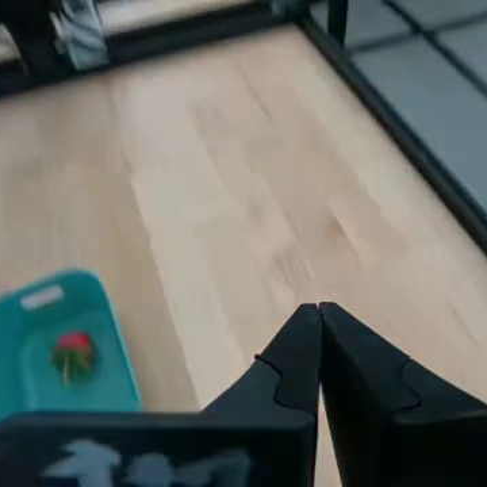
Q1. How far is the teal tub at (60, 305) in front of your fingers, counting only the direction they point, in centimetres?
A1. 24.9 centimetres

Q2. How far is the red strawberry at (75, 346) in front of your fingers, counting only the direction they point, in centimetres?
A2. 21.7 centimetres

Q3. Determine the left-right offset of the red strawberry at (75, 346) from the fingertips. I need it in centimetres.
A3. 17.8 centimetres to the left

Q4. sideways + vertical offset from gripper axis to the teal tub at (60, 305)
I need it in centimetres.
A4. 20.1 centimetres to the left; 13.0 centimetres down

